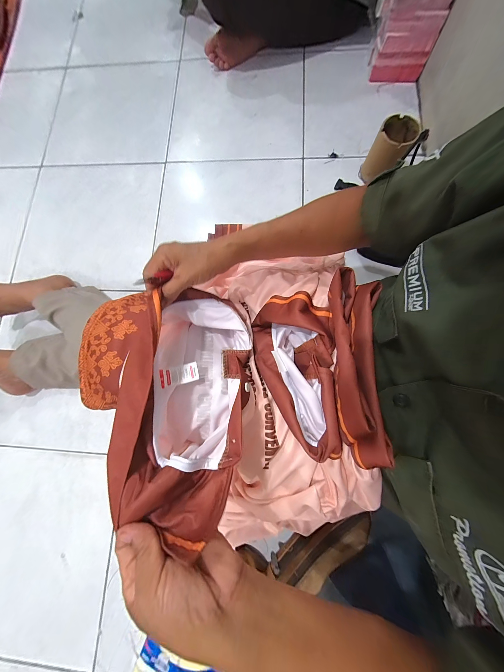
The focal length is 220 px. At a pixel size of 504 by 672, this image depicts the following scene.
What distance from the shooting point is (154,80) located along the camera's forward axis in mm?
623

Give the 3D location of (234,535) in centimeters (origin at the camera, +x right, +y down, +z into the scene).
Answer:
(-3.5, 38.7, 41.8)

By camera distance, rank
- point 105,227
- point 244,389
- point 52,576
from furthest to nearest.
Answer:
point 105,227 > point 52,576 > point 244,389

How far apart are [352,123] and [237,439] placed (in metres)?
0.851

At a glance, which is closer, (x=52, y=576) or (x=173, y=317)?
(x=173, y=317)

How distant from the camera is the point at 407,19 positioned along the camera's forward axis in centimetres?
43.7

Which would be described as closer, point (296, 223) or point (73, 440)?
point (296, 223)

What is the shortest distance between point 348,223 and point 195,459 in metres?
0.355

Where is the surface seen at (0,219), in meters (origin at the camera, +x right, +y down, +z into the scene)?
(-0.701, -0.324, 0.599)

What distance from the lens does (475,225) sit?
15.1 centimetres

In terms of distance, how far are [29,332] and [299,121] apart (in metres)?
0.906

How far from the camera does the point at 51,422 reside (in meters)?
0.508

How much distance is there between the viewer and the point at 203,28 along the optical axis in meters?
0.659

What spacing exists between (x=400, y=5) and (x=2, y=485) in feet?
4.205

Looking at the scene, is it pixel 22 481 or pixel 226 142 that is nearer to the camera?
pixel 22 481

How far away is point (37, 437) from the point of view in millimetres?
500

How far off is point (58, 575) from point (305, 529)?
0.526 m

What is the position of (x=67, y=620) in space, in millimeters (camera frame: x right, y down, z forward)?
(-369, 569, 431)

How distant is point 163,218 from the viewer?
58.5 cm

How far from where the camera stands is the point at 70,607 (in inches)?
17.15

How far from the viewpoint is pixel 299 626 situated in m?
0.179

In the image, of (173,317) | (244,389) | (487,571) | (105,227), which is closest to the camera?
(487,571)

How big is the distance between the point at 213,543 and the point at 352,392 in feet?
0.621
